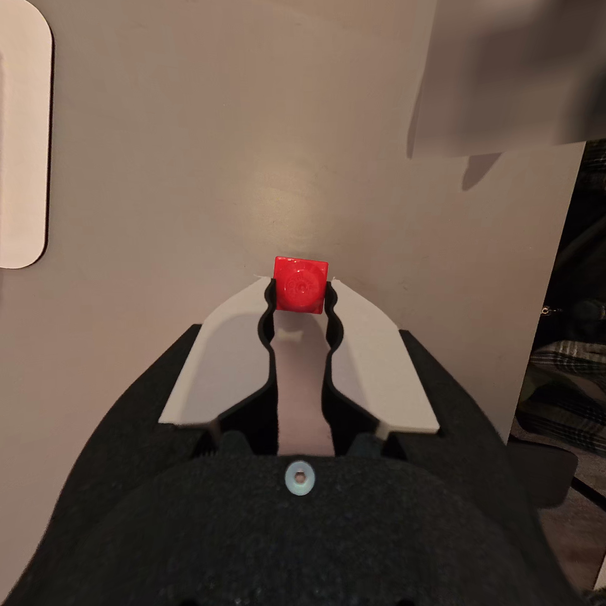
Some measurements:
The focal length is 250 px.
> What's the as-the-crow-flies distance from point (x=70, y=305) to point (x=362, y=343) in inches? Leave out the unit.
11.5
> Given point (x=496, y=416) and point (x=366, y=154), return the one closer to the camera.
point (x=366, y=154)
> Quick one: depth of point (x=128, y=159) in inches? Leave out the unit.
9.3
